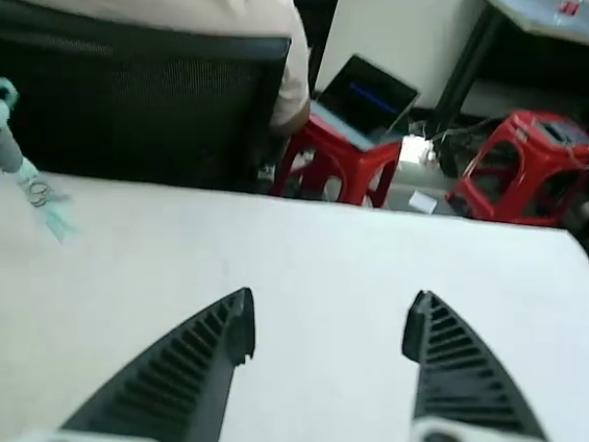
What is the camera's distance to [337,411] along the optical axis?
0.380m

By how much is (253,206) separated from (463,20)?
1.946 meters

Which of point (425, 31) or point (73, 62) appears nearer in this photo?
point (73, 62)

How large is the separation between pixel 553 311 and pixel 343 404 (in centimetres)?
28.9

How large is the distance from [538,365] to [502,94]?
2033mm

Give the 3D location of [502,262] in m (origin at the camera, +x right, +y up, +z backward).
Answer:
(0.252, -0.050, -0.572)

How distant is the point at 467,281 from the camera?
0.532 m

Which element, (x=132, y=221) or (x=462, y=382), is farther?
(x=132, y=221)

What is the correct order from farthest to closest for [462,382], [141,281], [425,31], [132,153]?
1. [425,31]
2. [132,153]
3. [141,281]
4. [462,382]

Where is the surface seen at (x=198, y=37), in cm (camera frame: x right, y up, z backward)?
(-10.0, 19.2, -49.4)

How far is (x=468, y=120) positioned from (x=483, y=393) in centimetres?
242.6

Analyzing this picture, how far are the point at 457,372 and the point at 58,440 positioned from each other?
2.80 inches

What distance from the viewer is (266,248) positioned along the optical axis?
19.54 inches

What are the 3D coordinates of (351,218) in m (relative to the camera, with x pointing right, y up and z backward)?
(0.069, 0.003, -0.568)

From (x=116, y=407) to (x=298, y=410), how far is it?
0.312 meters

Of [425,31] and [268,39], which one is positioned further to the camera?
[425,31]

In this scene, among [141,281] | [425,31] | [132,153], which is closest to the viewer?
[141,281]

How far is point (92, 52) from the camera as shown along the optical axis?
476mm

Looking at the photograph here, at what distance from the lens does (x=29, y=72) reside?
498mm

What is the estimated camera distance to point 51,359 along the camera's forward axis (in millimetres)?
359

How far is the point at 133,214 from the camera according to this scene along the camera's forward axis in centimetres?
49.1

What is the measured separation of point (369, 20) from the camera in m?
2.066

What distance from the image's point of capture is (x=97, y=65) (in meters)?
0.489
